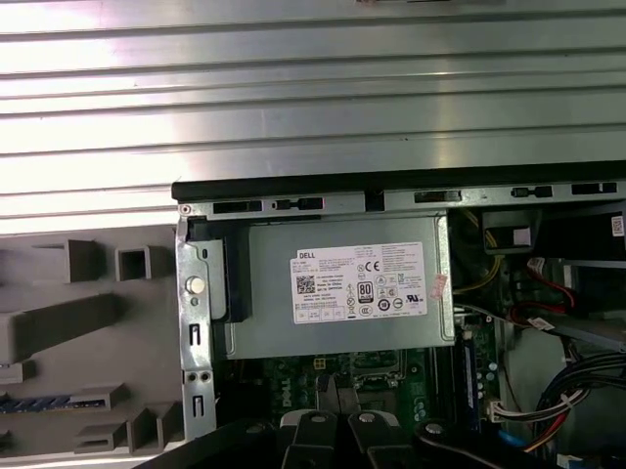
Report the depth value at the spot at pixel (187, 370). Give it in centimetres. Roughly 20.6 cm.
i need the depth for the spot at pixel (380, 341)
Give it in centimetres. It's roughly 22.4 cm from the lens.
Say the depth of the spot at pixel (494, 102). Give it in centimetres. Roughly 39.3 cm from the viewpoint.
Along the viewing direction, how far away is the spot at pixel (563, 21)? Give it in centimetres. Roughly 39.6 cm.
Where along the depth axis is the spot at pixel (518, 390), counting from the camera? Give it in centimetres. It's roughly 37.1 cm from the lens.
Depth estimate for the spot at pixel (160, 193), please. Give it in centimetres. The spot at pixel (160, 193) sits about 38.2 cm away.
Along the viewing direction, how far away is the spot at pixel (22, 30)? Give it in centimetres. 38.4 cm or so.
